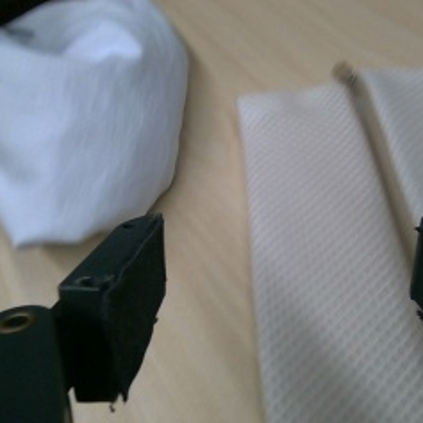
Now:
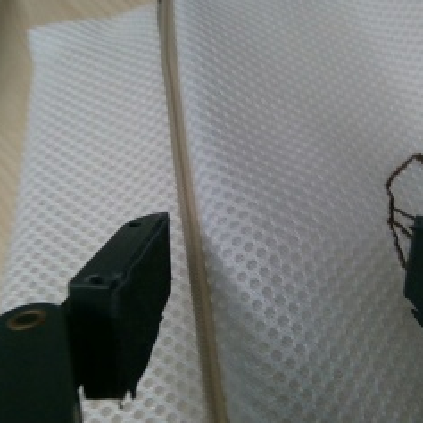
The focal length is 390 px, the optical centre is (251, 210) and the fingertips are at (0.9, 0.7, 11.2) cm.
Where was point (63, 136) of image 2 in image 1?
[273, 184]
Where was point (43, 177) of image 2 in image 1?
[264, 214]
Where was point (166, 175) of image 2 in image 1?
[369, 221]
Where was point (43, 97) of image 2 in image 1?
[254, 153]
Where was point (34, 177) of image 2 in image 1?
[257, 214]
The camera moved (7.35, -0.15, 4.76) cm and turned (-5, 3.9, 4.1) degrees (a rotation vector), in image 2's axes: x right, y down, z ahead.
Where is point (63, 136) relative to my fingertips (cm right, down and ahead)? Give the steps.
Match in image 1: (273, 184)
Lens distortion: small
With the camera's turn undone = (273, 184) rotated by (5, -3.9, -4.1) degrees = (243, 149)
Shift in x = 243 - 63 = 180 px
Pixels from centre = 243 - 251 = -8 px
Depth = (focal length * move right - pixels from centre * move ahead) / shift = (390 * 7.35 - (-8) * 4.76) / 180 = (2866.5 - (-38.08)) / 180 = 2904.58 / 180 = 16.1 cm
Right of the camera = (x - centre x) * depth / focal length = (63 - 251) * 16.1 / 390 = -7.8 cm
Down from the camera = (y - centre y) * depth / focal length = (136 - 210) * 16.1 / 390 = -3.1 cm
Offset = (right, down, depth) - fingertips = (-7.8, -3.1, 16.1) - (0.9, 0.7, 11.2) = (-8.7, -3.8, 4.9) cm
Is that point where the fingertips would close? no
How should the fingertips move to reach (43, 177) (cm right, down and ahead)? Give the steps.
Match in image 1: (264, 214)
Lens distortion: small
With the camera's turn undone = (264, 214) rotated by (5, -3.9, -4.1) degrees = (236, 180)
Shift in x = 236 - 43 = 193 px
Pixels from centre = 236 - 251 = -15 px
Depth = (focal length * move right - pixels from centre * move ahead) / shift = (390 * 7.35 - (-15) * 4.76) / 193 = (2866.5 - (-71.4)) / 193 = 2937.9 / 193 = 15.2 cm
Right of the camera = (x - centre x) * depth / focal length = (43 - 251) * 15.2 / 390 = -8.1 cm
Down from the camera = (y - centre y) * depth / focal length = (177 - 210) * 15.2 / 390 = -1.3 cm
Offset = (right, down, depth) - fingertips = (-8.1, -1.3, 15.2) - (0.9, 0.7, 11.2) = (-9.0, -2.0, 4.0) cm
Is that point where the fingertips would close? no
